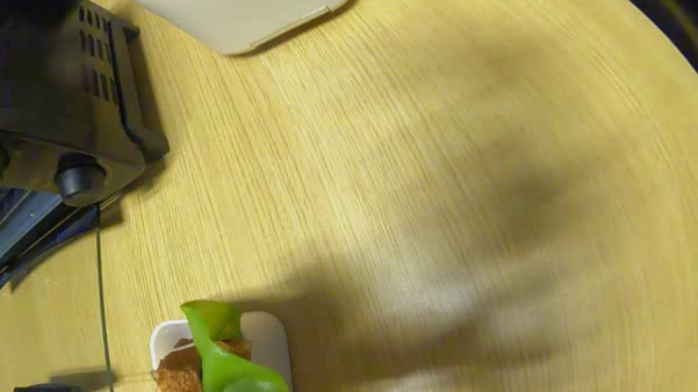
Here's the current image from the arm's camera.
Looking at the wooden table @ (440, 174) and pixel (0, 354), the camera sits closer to the wooden table @ (440, 174).
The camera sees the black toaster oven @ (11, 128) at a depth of 154mm.
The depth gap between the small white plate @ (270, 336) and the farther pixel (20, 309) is 92mm.
